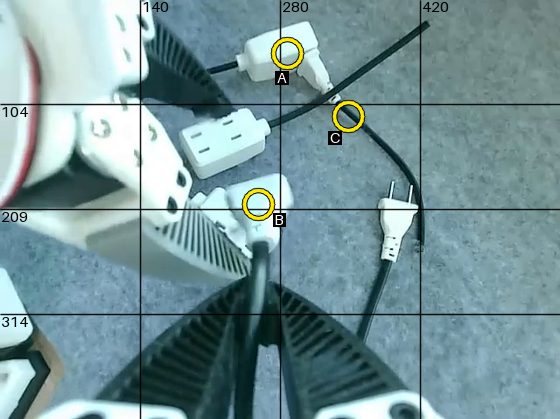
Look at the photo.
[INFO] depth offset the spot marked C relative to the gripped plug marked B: 15.5 cm
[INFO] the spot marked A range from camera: 27.3 cm
